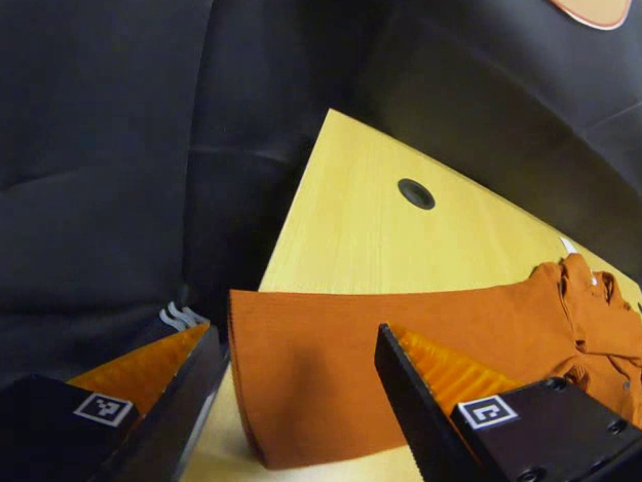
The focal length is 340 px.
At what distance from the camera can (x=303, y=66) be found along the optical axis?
1.238 ft

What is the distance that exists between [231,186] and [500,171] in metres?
0.44

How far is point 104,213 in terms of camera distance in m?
0.38

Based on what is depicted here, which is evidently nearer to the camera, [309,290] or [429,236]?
[309,290]

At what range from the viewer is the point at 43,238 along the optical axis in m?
0.32

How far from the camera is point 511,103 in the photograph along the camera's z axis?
360 millimetres

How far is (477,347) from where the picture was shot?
231 mm

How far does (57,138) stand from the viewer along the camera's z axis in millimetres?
252

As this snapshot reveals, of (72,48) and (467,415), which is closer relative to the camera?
(467,415)

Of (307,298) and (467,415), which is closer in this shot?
(467,415)

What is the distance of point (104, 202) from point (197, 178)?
0.526 ft

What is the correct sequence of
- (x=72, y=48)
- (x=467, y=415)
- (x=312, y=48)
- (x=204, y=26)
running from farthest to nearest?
1. (x=312, y=48)
2. (x=204, y=26)
3. (x=72, y=48)
4. (x=467, y=415)

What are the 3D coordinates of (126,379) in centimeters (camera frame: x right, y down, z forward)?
(-6.6, 5.8, 9.1)

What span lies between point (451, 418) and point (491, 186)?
49.3 cm

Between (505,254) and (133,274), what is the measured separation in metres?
0.57

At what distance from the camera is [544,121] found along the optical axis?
0.36 m

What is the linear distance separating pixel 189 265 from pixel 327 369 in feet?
1.71

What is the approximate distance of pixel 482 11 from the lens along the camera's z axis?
0.872 feet

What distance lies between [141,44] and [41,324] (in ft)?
1.67

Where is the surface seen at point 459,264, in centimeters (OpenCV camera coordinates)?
(14.1, 3.1, 31.5)

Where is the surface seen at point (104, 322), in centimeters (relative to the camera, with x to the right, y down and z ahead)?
(-39.5, 18.8, 50.0)

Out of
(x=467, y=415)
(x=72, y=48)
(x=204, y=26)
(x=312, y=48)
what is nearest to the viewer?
(x=467, y=415)

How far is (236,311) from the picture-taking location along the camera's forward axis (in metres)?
0.19
